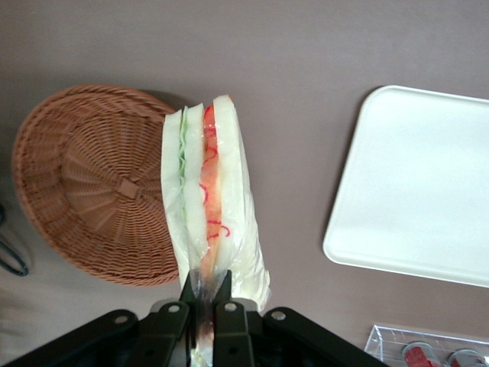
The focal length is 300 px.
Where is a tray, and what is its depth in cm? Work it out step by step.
Pixel: (412, 176)
Edge pixels: (404, 273), (433, 91)
Apparent size = sqrt((433 - 404)**2 + (273 - 91)**2) = 184 px
Actual size ~ 27.2 cm
Depth = focal length * actual size / apparent size = 300 * 27.2 / 184 = 44.3 cm
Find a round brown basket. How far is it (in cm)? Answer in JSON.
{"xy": [84, 183], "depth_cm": 44.2}
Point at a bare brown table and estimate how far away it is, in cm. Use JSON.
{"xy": [306, 92], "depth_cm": 38.0}
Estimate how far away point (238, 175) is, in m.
0.164
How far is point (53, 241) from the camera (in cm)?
43.8
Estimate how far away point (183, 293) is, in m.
0.131
